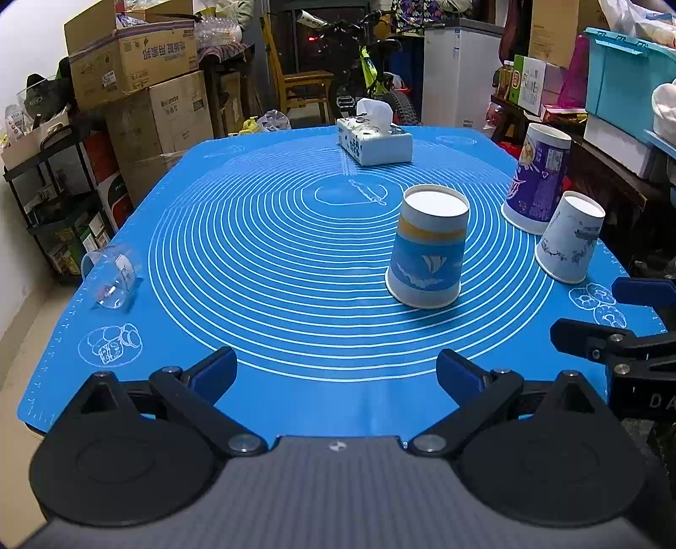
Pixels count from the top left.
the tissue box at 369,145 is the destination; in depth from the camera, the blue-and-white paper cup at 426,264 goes farther
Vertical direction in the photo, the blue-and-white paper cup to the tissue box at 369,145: up.
